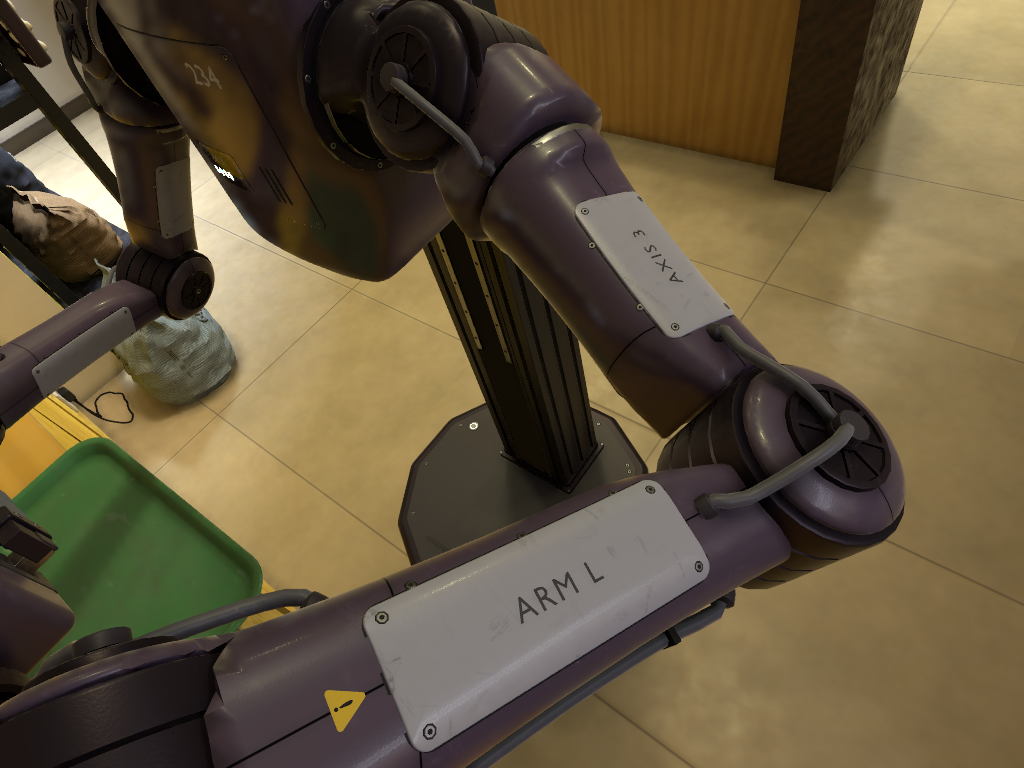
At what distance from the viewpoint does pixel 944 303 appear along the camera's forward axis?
1638 mm

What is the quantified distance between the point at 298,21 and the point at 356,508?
1378 millimetres

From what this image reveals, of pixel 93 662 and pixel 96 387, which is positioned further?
pixel 96 387

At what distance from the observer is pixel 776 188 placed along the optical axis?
2.035 meters

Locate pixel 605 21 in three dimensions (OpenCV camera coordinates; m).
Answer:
(0.313, -1.214, 2.081)

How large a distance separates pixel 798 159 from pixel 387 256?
6.020ft

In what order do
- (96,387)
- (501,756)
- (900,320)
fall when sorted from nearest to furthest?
(501,756) < (900,320) < (96,387)

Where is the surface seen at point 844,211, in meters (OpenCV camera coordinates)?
(1.023, -0.531, 1.911)

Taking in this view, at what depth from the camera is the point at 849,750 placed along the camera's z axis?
1112 mm

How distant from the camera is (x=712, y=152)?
219.8cm

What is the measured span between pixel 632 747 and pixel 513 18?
7.674 feet

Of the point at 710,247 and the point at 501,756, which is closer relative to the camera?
the point at 501,756

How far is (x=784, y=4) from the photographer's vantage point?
1716 millimetres

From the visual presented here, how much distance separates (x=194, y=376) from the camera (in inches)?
74.92

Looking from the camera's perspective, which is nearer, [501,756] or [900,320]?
[501,756]

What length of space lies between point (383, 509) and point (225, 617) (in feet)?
4.723

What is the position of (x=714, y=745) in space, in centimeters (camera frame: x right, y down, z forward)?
(37.7, 67.3, 115.7)

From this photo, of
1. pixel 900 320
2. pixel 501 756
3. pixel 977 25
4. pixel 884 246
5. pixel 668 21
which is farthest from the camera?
pixel 977 25

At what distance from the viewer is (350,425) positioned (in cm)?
179.4

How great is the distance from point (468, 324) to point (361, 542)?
2.729ft

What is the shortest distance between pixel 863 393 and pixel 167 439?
6.442 feet

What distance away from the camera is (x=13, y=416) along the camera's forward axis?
645mm

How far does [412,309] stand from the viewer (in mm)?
2036
